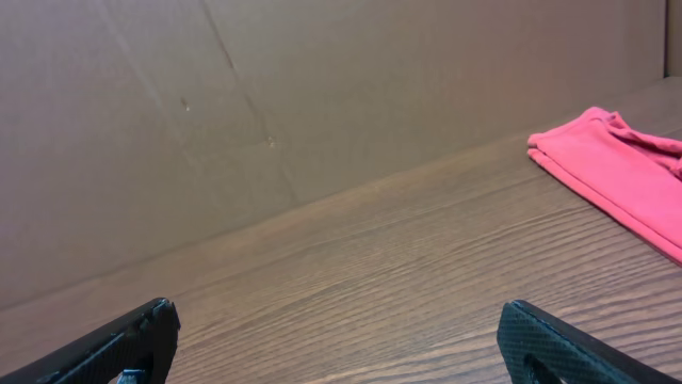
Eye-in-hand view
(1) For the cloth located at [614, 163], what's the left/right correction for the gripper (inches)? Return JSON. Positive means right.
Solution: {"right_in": 12.3}
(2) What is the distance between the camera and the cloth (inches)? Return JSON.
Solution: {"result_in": 15.4}
